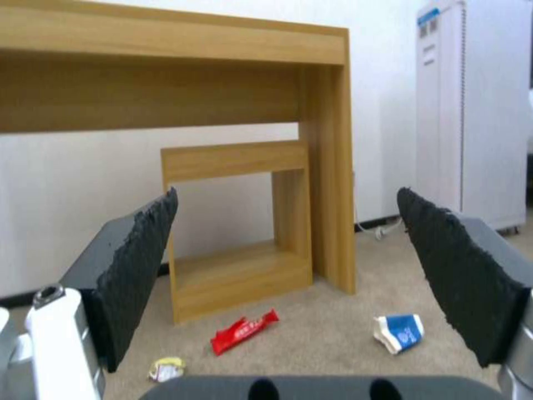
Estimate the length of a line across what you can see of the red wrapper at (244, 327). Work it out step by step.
True size ≈ 21.7 cm
Endpoints: (212, 346), (274, 311)
Apparent size = √((274 - 212)² + (346 - 311)²) = 71 px
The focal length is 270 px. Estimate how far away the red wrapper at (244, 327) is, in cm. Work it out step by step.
Distance from the camera = focal length × true size / apparent size = 270 × 21.7 / 71 = 82.5 cm
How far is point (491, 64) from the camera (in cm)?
138.8
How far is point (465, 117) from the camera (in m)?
1.357
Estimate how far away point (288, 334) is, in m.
0.860
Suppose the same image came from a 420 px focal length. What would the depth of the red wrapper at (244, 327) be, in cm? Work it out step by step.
Distance from the camera = focal length × true size / apparent size = 420 × 21.7 / 71 = 128.4 cm
